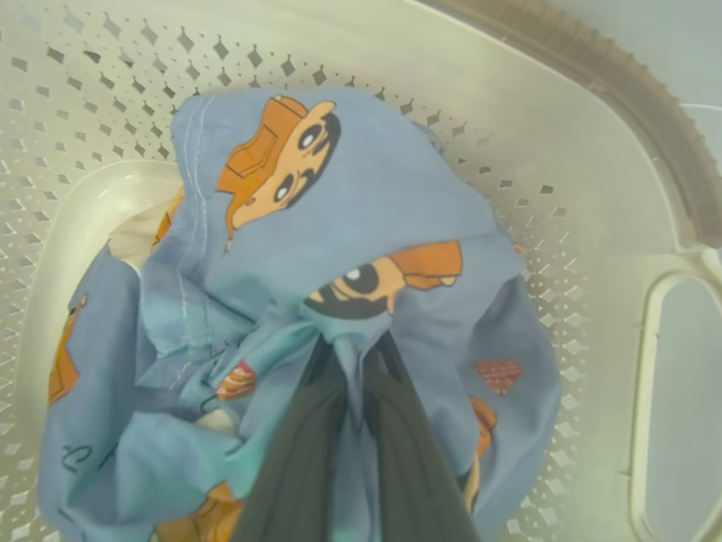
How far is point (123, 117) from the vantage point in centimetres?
15.5

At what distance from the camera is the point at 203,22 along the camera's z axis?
0.116m

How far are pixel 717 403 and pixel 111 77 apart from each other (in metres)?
0.387

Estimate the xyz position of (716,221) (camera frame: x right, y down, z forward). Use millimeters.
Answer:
(104, -14, 105)

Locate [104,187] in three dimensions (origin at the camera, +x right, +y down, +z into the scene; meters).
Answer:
(-0.123, -0.040, 0.177)

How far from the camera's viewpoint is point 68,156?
15.9 centimetres

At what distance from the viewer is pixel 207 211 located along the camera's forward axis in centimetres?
11.1

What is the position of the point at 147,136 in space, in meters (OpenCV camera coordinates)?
(-0.097, -0.061, 0.168)

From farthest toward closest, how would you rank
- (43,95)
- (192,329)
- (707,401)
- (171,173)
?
(707,401)
(171,173)
(43,95)
(192,329)

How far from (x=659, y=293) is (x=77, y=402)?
178 mm

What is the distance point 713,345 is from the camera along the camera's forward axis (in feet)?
0.813

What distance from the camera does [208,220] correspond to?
4.34 inches

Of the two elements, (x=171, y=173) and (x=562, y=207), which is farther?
(x=171, y=173)

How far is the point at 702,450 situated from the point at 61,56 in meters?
0.398

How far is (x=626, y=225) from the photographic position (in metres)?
0.129

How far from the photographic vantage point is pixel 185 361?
10.2 cm

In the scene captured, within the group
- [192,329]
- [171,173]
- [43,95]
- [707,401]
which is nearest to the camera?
[192,329]

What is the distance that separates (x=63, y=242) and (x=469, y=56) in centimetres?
18.9

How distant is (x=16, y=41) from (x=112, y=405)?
119mm

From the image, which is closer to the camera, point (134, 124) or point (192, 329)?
point (192, 329)

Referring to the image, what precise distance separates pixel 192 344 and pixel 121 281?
0.106 feet

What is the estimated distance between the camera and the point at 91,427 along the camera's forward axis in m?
0.100

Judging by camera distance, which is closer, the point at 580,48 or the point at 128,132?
the point at 580,48
